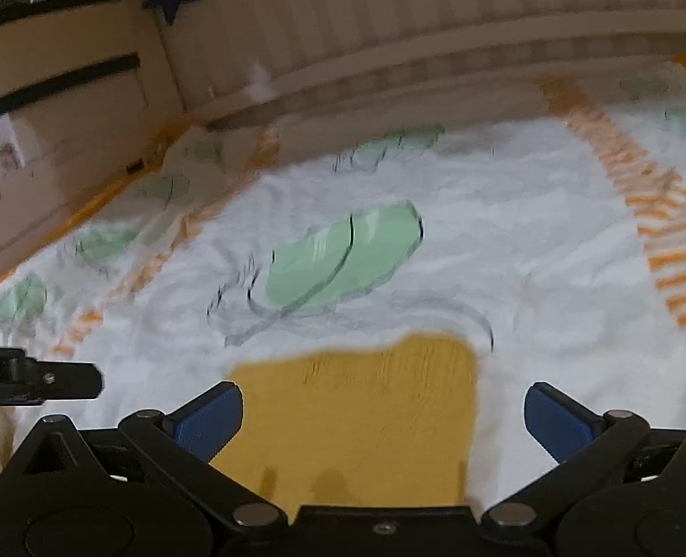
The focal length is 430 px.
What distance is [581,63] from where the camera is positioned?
3.005 ft

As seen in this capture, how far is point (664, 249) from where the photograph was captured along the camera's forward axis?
0.325 metres

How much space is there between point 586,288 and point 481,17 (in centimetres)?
100.3

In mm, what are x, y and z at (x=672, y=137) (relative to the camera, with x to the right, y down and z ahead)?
(510, -229, 516)

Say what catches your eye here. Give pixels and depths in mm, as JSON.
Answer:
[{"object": "bed", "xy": [528, 254], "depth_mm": 404}]

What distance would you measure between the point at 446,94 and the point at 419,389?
96.4 cm

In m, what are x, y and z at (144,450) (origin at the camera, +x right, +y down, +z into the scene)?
(-0.039, 0.033, 0.074)

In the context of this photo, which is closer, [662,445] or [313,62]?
[662,445]

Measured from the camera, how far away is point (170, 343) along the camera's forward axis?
48.1cm

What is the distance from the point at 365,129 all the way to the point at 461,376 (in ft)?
3.056

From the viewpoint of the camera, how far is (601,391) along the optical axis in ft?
0.767

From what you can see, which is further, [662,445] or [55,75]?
[55,75]

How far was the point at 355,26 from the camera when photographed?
3.710 ft

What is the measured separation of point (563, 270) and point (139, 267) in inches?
28.46

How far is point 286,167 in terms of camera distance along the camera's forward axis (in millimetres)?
1049

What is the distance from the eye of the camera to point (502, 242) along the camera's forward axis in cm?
43.6

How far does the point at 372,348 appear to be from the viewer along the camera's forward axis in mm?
353

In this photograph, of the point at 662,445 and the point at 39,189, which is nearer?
the point at 662,445
